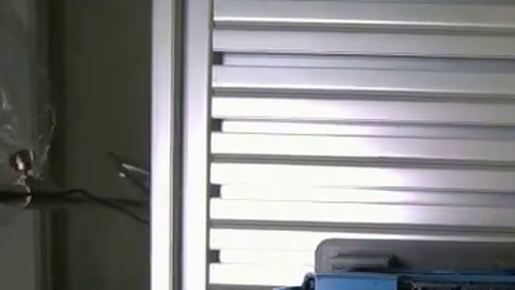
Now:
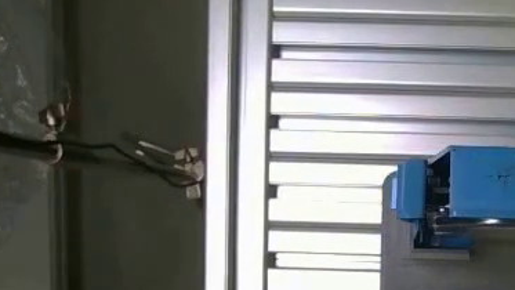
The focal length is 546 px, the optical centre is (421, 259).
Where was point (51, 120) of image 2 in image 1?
[21, 165]
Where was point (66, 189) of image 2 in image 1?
[52, 208]
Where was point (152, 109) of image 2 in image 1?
[136, 130]
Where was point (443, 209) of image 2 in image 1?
out of view
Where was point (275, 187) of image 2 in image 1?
[216, 251]
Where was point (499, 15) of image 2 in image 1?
[425, 90]
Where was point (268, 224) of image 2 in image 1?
[209, 287]
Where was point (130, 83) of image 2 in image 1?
[114, 105]
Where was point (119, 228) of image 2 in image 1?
[104, 246]
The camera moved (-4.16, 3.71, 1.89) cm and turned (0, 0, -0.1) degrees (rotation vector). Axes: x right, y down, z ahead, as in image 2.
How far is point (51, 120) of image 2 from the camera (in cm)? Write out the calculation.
In image 1: (21, 165)
Lens distortion: too large to triangulate
Depth by eye ≈ 49.5 cm
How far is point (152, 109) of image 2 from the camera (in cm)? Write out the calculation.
In image 1: (136, 130)
Lens distortion: small
Without the rotation = (136, 130) rotated by (0, 0, 0.1) degrees = (136, 130)
Disparity in y = 130 − 109 = 21 px
Pixels from centre = 130 − 259 = -129 px
Depth = (focal length × move down − pixels from centre × move ahead) / disparity = (546 × 3.71 − (-129) × 1.89) / 21 = (2025.66 − (-243.81)) / 21 = 2269.47 / 21 = 108.1 cm
